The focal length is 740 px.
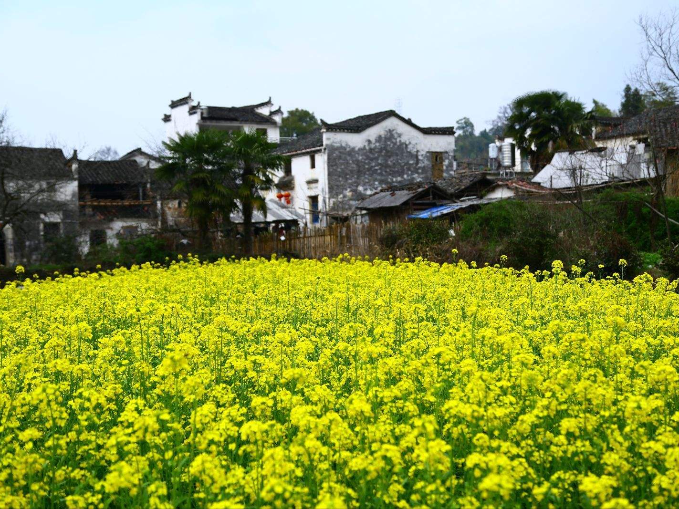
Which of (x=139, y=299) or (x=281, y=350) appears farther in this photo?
(x=139, y=299)

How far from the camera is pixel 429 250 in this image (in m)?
16.7

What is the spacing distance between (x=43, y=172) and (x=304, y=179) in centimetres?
1403

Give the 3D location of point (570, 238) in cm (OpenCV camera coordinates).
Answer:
(471, -33, 1501)

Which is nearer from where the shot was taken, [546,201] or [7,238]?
[546,201]

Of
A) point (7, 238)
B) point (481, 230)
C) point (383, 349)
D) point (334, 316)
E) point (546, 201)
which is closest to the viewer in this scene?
point (383, 349)

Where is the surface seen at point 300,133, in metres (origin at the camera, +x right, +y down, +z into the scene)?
(-3.09, -9.70, 59.25)

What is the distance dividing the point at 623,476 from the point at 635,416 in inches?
11.8

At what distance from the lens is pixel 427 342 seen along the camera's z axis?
5.99m

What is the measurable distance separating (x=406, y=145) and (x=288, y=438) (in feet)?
112

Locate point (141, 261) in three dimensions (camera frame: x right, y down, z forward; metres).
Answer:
(-5.55, 0.19, 20.86)

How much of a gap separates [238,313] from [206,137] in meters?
16.7

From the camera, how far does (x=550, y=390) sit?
4.41 m

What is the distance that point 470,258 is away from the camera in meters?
15.5

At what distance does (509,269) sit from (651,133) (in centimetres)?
761

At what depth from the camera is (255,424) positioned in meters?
3.34

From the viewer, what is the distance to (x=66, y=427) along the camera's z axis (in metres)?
4.71

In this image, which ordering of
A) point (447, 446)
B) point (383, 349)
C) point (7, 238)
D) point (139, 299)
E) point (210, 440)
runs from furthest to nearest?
point (7, 238)
point (139, 299)
point (383, 349)
point (210, 440)
point (447, 446)

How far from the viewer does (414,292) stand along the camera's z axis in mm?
9280

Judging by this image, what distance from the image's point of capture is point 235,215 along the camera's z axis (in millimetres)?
31487

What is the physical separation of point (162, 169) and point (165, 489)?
71.8 feet

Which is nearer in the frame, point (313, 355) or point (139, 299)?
point (313, 355)

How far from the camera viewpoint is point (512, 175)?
35.4 meters
